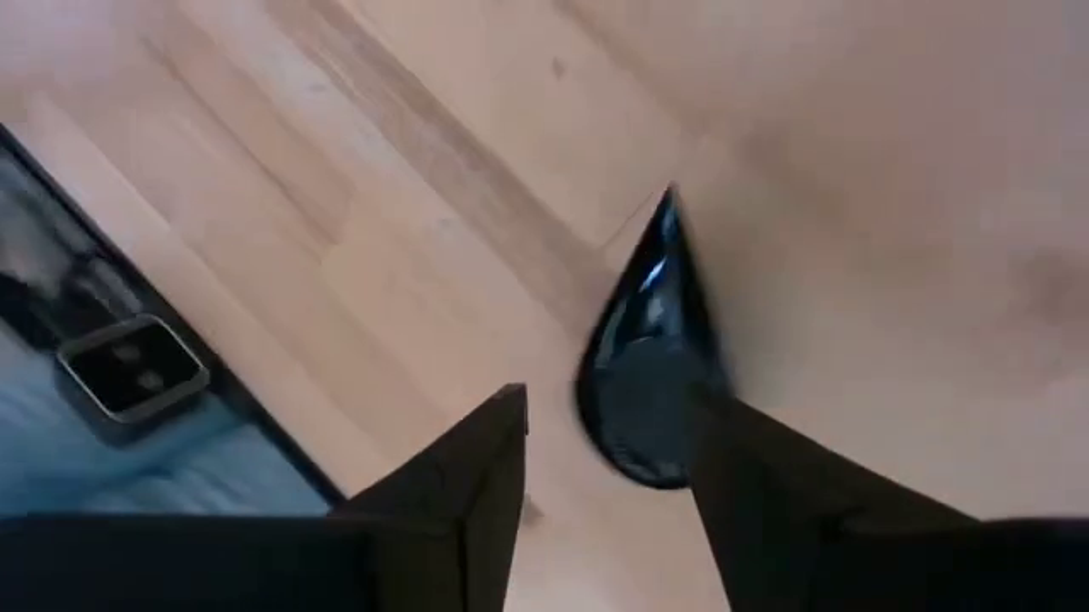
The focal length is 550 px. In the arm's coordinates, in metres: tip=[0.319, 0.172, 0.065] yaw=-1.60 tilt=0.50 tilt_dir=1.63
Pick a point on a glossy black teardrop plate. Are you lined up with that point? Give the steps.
Glossy black teardrop plate: at (645, 364)
Spot straight below the gripper: (673, 313)
Offset right in the picture ≈ -0.007 m
Offset up in the picture ≈ -0.017 m
Picture right, in the arm's axes = (cos(yaw), sin(yaw)) = (cos(-1.60), sin(-1.60)) = (-0.029, -1.000)
Picture up, in the arm's axes = (-sin(yaw), cos(yaw)) = (1.000, -0.029)
Move = offset right × picture right + offset up × picture up = -0.007 × (-0.029, -1.000) + (-0.017) × (1.000, -0.029) = (-0.017, 0.007) m
Target = tip + move = (0.319, 0.172) + (-0.017, 0.007) = (0.302, 0.179) m
Distance to move = √((-0.017)² + 0.007²) = 0.018 m
Lined up (within 0.02 m)? 0.018 < 0.02, so yes
